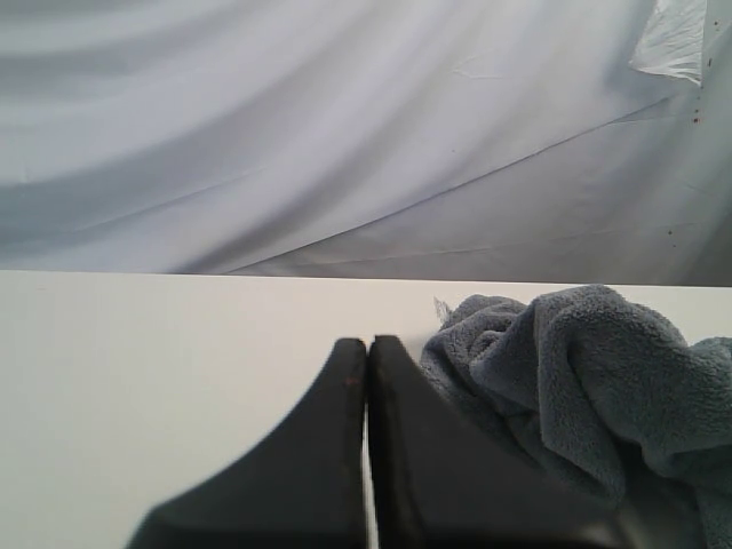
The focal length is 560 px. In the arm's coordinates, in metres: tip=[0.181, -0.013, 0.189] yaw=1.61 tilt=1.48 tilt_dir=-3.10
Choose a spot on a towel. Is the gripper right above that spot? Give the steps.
Towel: pixel (595, 376)
Going straight down, the gripper lands: below the image
Gap right in the image: about 0.094 m
Gap up in the image: about 0.089 m
Image right, in the arm's axes = (cos(yaw), sin(yaw)) = (cos(1.61), sin(1.61)) = (-0.039, 0.999)
Image up, in the arm's axes = (-sin(yaw), cos(yaw)) = (-0.999, -0.039)
Move = gap right * image right + gap up * image up = 0.094 * (-0.039, 0.999) + 0.089 * (-0.999, -0.039) = (-0.093, 0.090) m
New position = tip + move = (0.181, -0.013) + (-0.093, 0.090) = (0.088, 0.077) m
Length of the move = sqrt((-0.093)^2 + 0.090^2) = 0.129 m
Lined up (within 0.02 m)? 0.129 >= 0.02, so no
